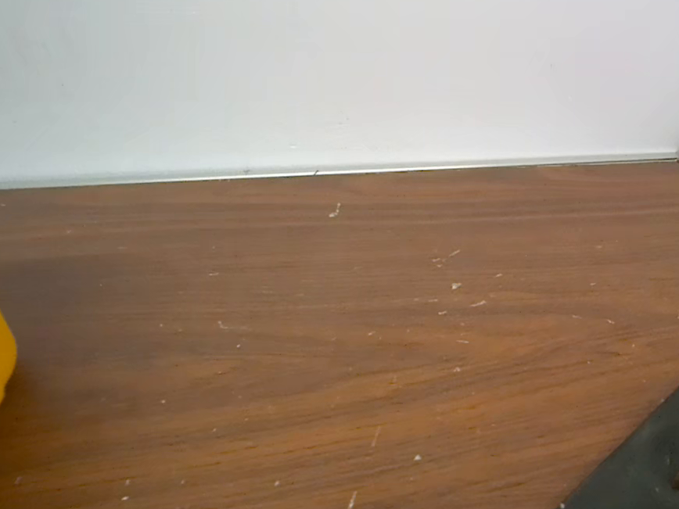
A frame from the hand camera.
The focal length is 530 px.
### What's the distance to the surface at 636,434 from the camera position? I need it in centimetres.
19.2 cm

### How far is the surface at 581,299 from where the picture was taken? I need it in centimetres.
30.0 cm

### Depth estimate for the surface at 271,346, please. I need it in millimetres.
314 mm

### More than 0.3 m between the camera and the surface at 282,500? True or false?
false

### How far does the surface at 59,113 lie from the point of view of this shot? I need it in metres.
0.508 m

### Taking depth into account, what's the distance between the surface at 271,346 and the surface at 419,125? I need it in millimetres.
245 mm

